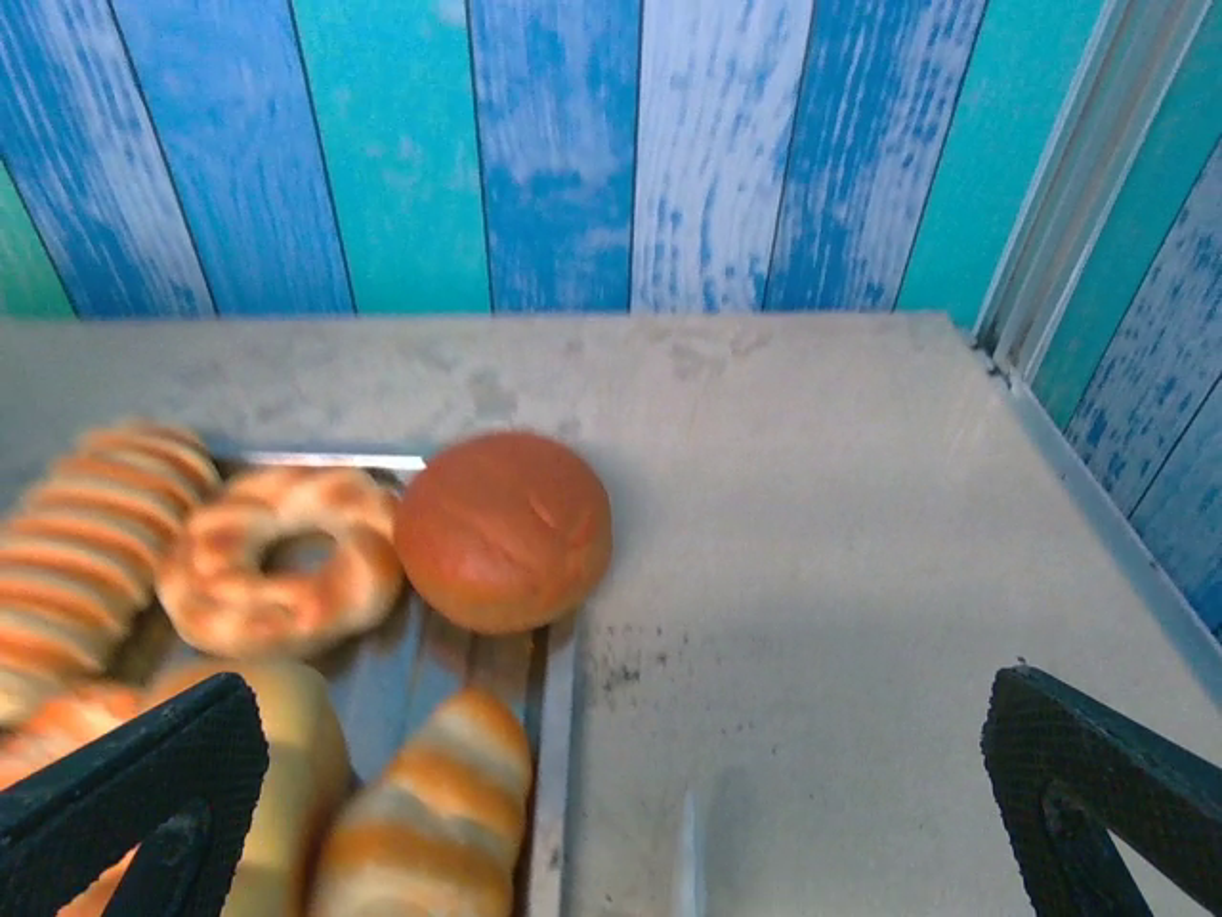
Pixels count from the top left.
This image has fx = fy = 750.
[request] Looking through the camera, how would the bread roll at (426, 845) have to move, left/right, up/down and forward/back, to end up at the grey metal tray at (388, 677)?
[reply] 3.6 centimetres left, 2.4 centimetres up, 8.6 centimetres forward
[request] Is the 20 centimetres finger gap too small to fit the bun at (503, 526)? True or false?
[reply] false
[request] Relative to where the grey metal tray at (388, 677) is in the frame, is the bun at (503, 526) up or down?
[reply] up
